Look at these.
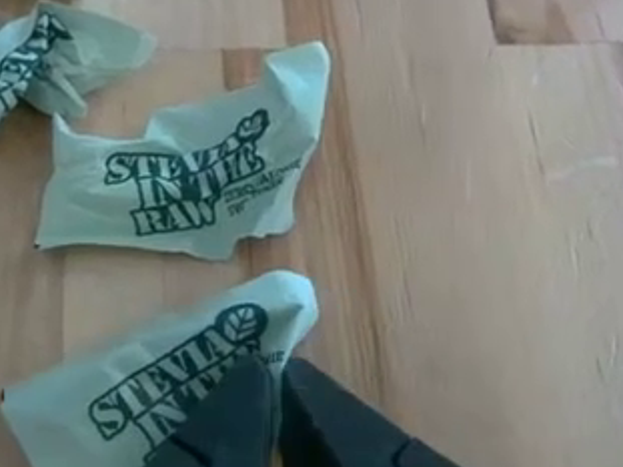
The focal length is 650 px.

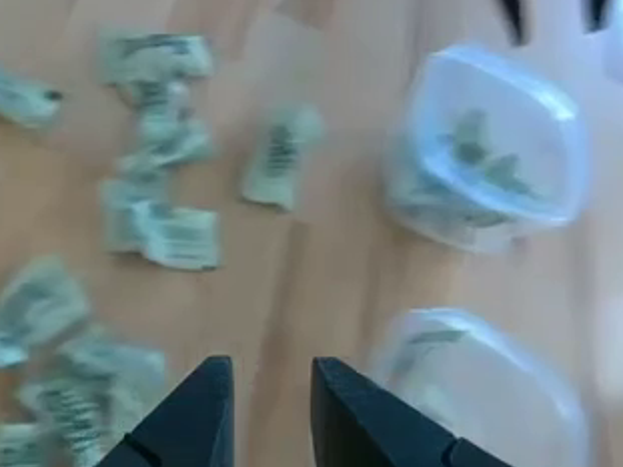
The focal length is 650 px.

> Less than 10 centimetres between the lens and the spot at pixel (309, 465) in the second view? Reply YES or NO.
NO
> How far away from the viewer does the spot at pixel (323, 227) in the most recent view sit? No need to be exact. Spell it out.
thirty-one centimetres
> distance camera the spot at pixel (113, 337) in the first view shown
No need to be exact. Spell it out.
eleven centimetres
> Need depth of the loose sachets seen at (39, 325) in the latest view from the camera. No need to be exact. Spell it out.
twenty-two centimetres
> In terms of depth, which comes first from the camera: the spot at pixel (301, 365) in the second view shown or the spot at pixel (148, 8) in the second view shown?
the spot at pixel (301, 365) in the second view shown
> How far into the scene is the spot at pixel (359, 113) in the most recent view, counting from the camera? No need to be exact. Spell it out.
thirty-six centimetres
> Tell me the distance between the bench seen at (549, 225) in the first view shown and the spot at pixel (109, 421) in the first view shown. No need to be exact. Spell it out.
nine centimetres
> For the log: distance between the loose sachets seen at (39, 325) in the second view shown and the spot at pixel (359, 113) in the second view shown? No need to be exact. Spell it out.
twenty-one centimetres
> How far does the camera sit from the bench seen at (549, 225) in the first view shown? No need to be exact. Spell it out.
thirteen centimetres
